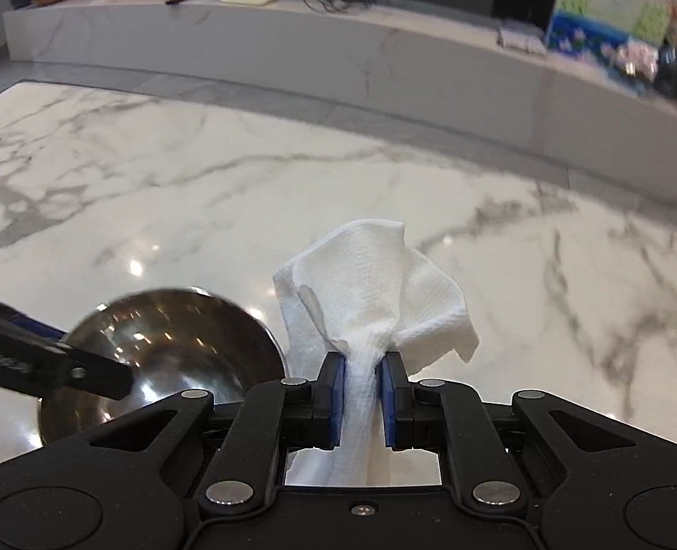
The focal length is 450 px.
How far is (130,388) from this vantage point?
210mm

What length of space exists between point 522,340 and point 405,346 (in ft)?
0.707

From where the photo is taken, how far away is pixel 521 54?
3.870 feet

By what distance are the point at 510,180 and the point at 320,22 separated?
110.1cm

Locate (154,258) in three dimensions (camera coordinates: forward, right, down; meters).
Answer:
(0.358, -0.153, -0.012)

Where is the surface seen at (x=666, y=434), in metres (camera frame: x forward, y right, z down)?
(0.260, 0.242, 0.124)

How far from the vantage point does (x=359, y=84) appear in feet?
4.581

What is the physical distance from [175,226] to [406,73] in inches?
45.37

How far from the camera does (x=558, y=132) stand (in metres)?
1.248

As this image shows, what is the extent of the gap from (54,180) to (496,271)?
46.5cm

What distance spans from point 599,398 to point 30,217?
53.4 cm

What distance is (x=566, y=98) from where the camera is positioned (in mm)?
1168

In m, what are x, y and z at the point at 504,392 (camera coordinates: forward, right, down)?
(0.289, 0.112, 0.081)

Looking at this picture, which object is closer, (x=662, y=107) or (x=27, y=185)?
(x=27, y=185)

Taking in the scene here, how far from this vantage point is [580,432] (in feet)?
0.247

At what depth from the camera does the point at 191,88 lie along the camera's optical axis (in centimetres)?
154.4

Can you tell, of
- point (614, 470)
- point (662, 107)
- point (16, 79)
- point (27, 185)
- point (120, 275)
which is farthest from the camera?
point (16, 79)

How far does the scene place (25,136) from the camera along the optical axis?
499 millimetres

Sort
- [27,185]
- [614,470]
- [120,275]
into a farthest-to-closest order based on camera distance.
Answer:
1. [27,185]
2. [120,275]
3. [614,470]

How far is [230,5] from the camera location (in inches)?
52.82

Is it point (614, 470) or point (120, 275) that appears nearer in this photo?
point (614, 470)

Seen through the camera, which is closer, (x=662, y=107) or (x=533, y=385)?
(x=533, y=385)

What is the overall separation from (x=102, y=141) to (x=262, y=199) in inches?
9.70
